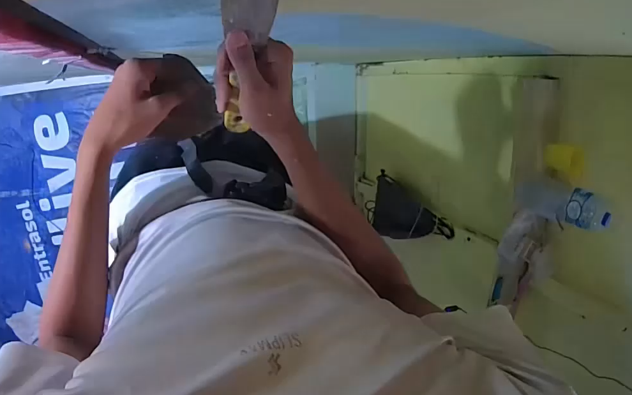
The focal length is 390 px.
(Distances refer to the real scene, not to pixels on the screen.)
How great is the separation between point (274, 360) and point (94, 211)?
0.26 meters

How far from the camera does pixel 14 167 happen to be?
1.64 m

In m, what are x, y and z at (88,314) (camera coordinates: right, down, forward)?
(-0.242, 0.138, 0.367)

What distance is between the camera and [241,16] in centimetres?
30.4

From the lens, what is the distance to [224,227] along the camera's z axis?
0.37m

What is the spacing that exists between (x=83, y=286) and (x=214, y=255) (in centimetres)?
16.8

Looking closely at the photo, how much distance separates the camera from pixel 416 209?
1733 millimetres

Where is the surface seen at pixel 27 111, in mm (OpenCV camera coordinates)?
(-1479, -423, 1593)

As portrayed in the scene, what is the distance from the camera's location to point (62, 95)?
160.7 centimetres

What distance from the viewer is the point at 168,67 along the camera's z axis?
38.8 centimetres

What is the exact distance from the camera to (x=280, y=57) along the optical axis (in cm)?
34.8

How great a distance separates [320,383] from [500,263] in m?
1.05

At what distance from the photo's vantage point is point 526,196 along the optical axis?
40.22 inches

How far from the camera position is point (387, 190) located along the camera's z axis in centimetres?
196.5

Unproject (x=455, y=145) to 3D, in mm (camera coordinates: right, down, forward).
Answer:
(534, -180, 1410)
